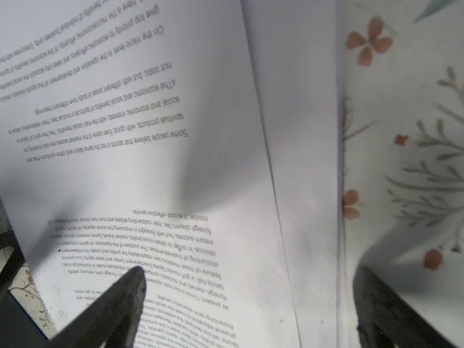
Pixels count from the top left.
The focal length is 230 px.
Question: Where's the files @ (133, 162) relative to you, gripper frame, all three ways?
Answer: Left: 5.9 centimetres / up: 2.9 centimetres / forward: 4.2 centimetres

